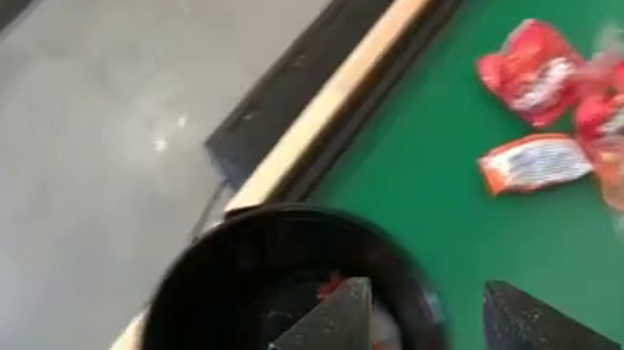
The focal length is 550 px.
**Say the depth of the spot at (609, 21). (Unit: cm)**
Roughly 41.7 cm

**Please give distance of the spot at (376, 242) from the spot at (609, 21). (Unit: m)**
Roughly 0.292 m

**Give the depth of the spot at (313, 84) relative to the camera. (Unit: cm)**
Roughly 81.6 cm

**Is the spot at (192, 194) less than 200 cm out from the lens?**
Yep

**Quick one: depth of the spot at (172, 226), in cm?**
Roughly 126.4 cm

